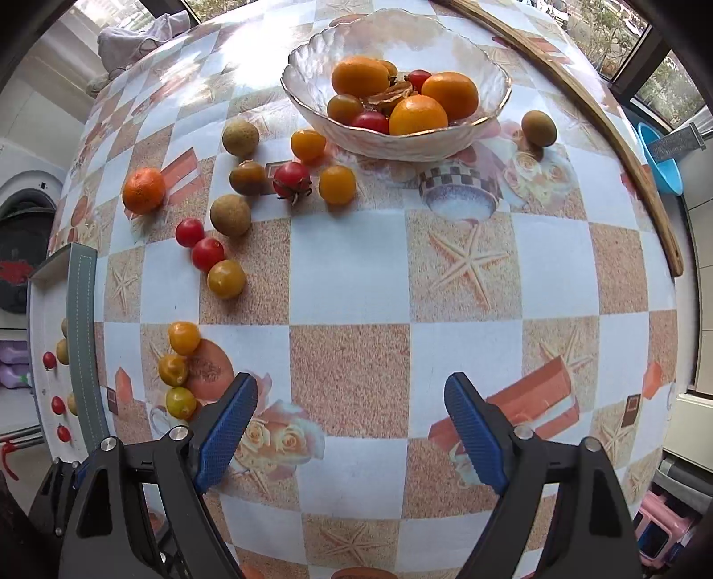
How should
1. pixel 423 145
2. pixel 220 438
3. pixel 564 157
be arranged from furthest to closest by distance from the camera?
pixel 564 157 → pixel 423 145 → pixel 220 438

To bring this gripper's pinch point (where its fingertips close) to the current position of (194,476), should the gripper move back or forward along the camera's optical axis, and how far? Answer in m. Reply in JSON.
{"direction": "back", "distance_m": 0.074}

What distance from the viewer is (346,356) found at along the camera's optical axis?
0.146 metres

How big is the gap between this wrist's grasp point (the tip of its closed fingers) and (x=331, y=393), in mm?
24

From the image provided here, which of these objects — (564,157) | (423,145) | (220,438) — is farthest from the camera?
(564,157)

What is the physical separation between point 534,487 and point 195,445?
9.4 centimetres

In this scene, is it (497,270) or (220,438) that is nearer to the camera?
(220,438)

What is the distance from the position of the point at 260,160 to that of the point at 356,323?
128 mm

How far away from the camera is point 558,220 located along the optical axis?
0.132 m

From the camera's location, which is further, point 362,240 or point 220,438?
point 362,240

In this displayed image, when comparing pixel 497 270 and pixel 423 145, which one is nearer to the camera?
pixel 423 145

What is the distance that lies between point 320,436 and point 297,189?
140 mm

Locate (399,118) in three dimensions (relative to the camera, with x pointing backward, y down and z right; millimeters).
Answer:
(-120, -99, 26)

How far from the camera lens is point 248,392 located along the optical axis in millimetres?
103

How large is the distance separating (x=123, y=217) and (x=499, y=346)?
0.318 metres

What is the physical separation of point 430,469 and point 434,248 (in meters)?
0.127

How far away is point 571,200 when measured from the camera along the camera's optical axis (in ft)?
0.426

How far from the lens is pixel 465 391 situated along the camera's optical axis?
0.305ft

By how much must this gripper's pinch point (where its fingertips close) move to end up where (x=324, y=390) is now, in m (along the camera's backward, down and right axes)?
(-0.017, 0.011, -0.015)

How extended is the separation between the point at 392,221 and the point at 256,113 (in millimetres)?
143

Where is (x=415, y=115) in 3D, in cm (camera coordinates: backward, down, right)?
(-11.5, -9.8, 3.4)

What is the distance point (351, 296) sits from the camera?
0.148 metres

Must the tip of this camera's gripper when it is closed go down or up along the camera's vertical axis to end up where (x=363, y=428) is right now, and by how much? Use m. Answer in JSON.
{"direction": "down", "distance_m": 0.032}

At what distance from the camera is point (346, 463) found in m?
0.141

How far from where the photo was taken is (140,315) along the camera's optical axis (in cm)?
17.0

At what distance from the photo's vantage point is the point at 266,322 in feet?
0.504

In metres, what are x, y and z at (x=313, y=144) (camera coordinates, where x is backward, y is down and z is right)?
(-0.142, -0.095, -0.021)
